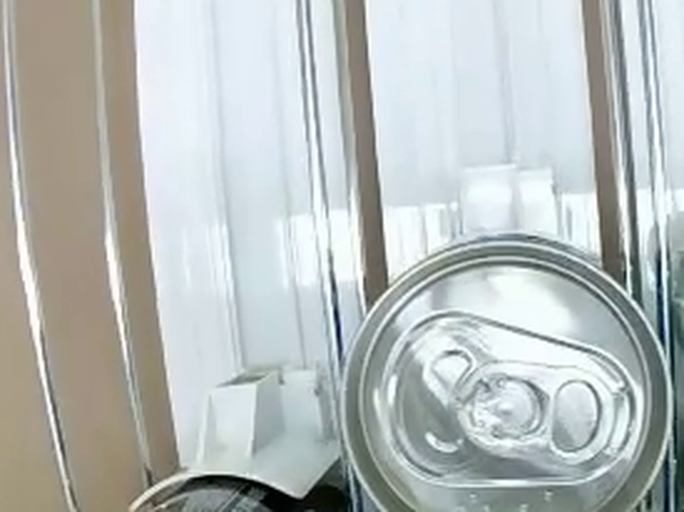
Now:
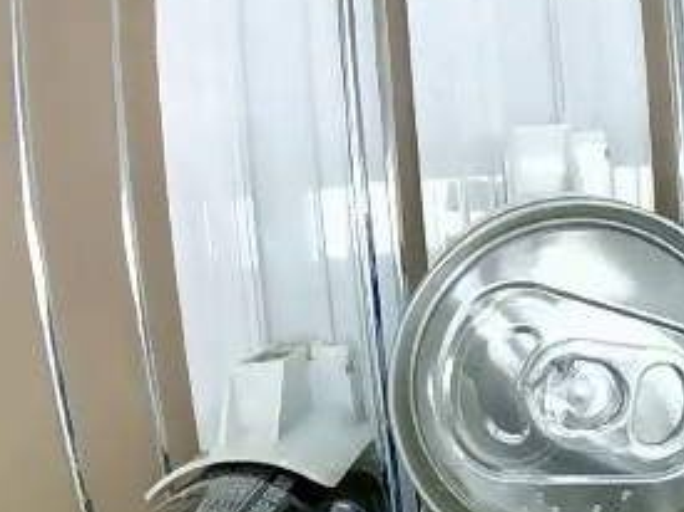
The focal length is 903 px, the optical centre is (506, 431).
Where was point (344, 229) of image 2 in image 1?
[311, 257]
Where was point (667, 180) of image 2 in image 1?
[611, 211]
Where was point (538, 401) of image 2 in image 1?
[469, 414]
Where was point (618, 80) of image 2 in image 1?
[566, 118]
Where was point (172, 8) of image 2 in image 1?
[152, 53]
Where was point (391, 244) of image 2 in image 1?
[354, 272]
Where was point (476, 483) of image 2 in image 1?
[418, 486]
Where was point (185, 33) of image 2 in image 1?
[164, 76]
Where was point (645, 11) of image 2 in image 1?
[591, 52]
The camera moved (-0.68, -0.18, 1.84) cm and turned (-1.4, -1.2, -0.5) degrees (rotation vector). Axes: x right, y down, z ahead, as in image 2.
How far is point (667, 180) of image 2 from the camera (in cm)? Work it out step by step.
In image 1: (611, 211)
Lens distortion: too large to triangulate
Estimated depth: about 24.0 cm
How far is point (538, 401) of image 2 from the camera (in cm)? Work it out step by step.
In image 1: (469, 414)
Lens distortion: small
Corrected for the turn = (469, 414) rotated by (1.4, 1.2, 0.5) degrees = (488, 392)
Disparity in x = 488 - 538 = -50 px
Pixels from centre = 488 - 506 = -18 px
Depth = (focal length * move right - pixels from centre * move ahead) / disparity = (903 * (-0.68) - (-18) * 1.84) / (-50) = (-614.04 - (-33.12)) / (-50) = -580.92 / (-50) = 11.6 cm
